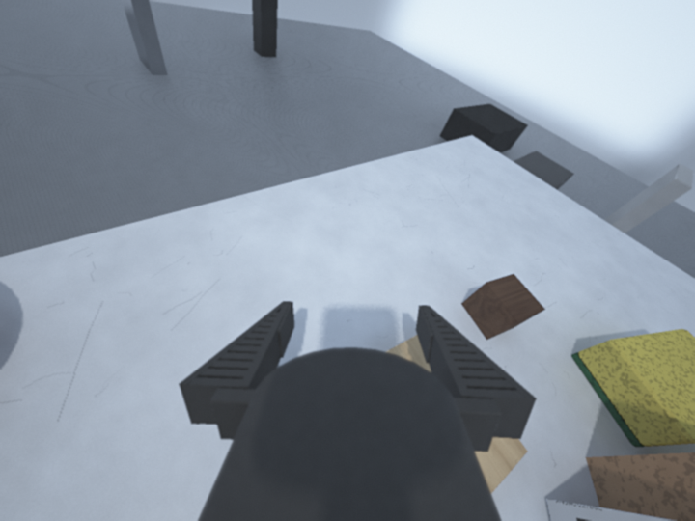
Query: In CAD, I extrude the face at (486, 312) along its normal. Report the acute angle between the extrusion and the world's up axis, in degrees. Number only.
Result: 90
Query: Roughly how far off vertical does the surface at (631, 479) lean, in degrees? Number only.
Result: 0
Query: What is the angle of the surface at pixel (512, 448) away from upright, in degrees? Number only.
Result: 90
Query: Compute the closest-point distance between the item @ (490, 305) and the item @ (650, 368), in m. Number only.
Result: 0.05
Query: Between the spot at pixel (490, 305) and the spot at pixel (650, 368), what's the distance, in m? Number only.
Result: 0.12
